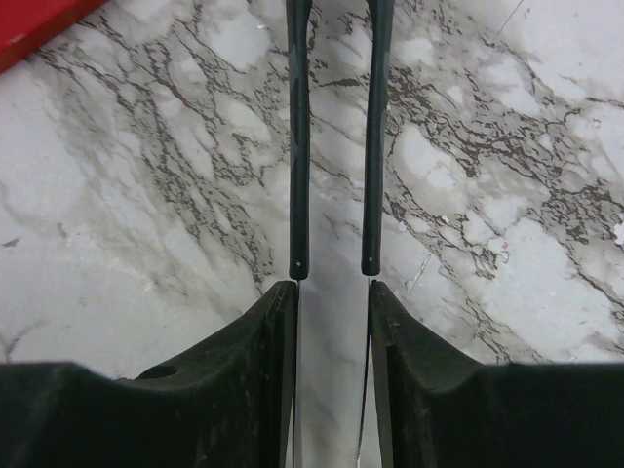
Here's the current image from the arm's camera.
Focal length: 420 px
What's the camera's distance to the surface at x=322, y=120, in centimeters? Around 16.6 cm.
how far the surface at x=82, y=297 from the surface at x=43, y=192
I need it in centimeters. Straight line: 4.3 cm.
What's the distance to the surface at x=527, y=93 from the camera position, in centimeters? Estimated at 16.3 cm.
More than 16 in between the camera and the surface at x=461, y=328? No
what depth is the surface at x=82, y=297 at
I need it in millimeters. Estimated at 170 mm.
